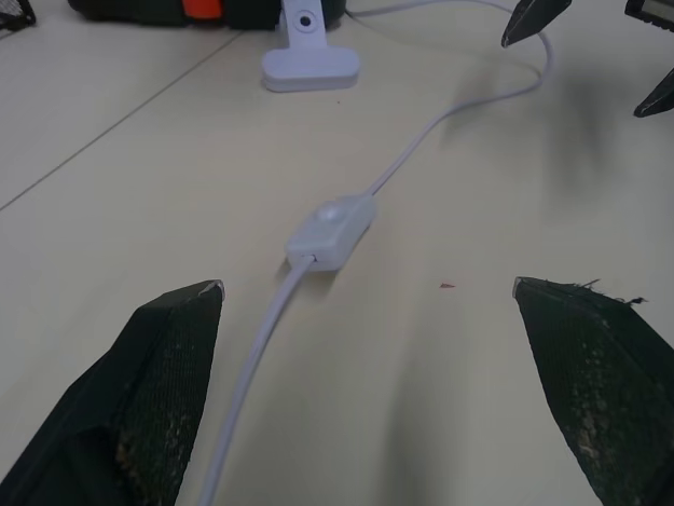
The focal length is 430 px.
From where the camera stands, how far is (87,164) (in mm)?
245

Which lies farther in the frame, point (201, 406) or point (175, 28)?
point (175, 28)

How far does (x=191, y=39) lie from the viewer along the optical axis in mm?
357

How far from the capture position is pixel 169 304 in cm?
7.9

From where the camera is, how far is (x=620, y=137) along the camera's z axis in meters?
0.29

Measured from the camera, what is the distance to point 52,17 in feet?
1.21

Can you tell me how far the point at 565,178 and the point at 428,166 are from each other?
83 millimetres

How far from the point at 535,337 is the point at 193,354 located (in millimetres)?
72

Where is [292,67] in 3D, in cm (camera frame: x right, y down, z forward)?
(-3.2, -13.3, 30.4)

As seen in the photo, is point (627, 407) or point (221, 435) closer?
point (627, 407)

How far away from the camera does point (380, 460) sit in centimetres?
14.9

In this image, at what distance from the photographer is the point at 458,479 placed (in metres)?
0.14

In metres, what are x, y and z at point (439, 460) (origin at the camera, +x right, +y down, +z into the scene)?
(0.036, 0.073, 0.149)

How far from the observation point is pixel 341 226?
18.4 cm

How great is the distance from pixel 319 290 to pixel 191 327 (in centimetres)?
11.4

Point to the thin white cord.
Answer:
(411,148)

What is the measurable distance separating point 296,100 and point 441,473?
250mm

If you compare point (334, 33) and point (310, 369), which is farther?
point (334, 33)
